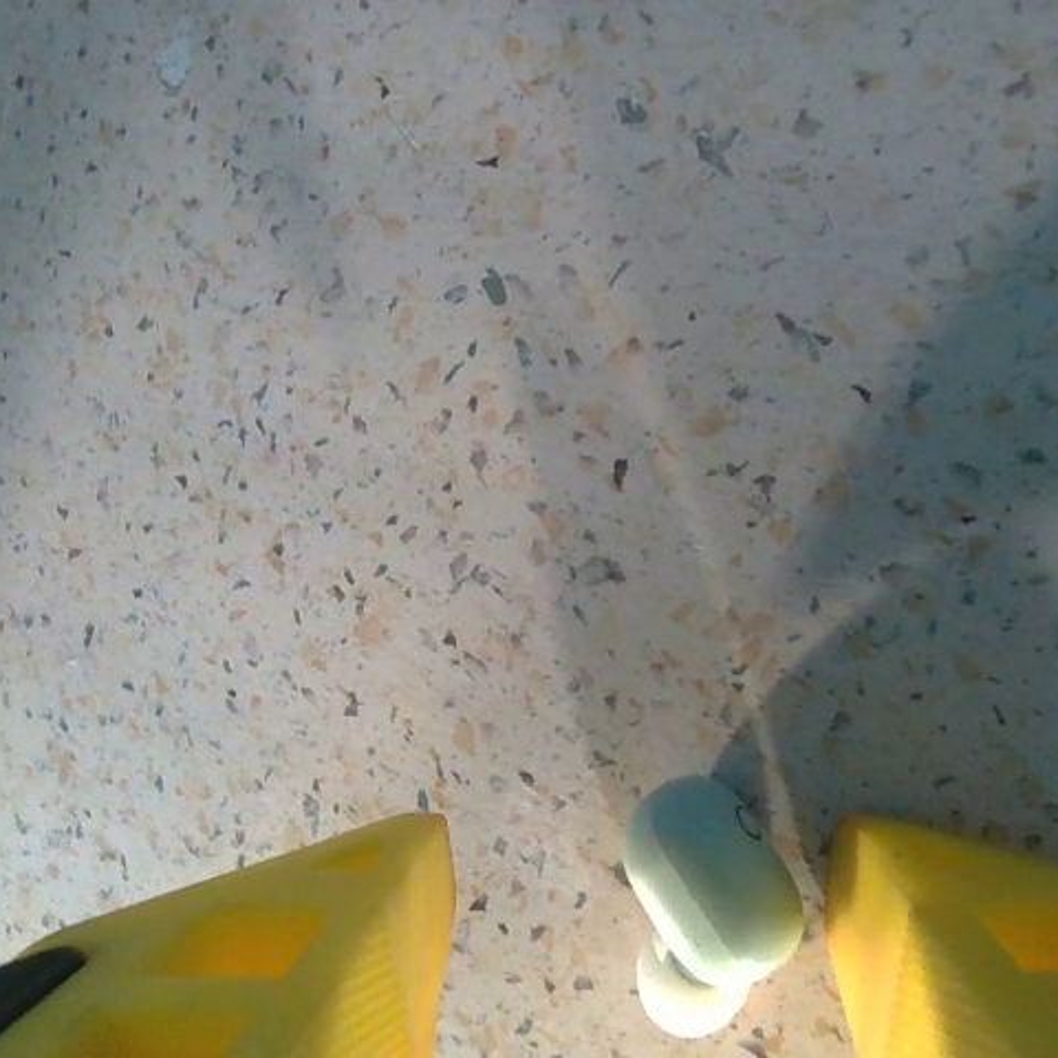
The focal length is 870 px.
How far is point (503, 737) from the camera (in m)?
0.11
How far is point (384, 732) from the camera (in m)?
0.12
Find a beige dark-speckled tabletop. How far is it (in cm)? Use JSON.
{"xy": [362, 441], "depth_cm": 11.9}
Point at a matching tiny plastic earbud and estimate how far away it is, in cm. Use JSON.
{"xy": [710, 882], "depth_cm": 8.7}
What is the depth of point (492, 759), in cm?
11.2
